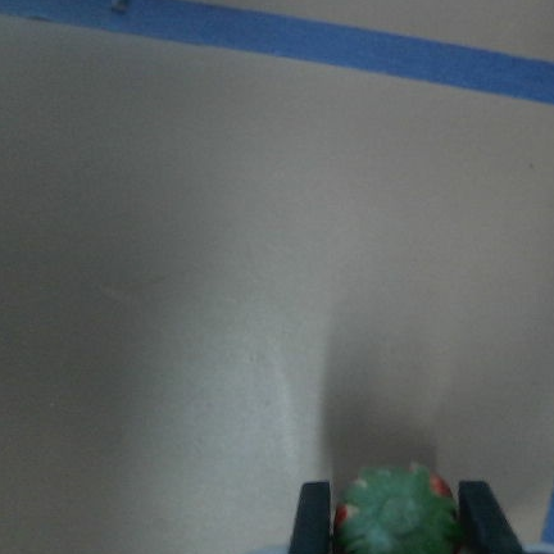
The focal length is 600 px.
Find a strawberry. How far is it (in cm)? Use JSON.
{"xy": [396, 532], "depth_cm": 13.5}
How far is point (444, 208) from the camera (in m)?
0.151
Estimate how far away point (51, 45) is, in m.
0.151
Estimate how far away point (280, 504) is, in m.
0.163
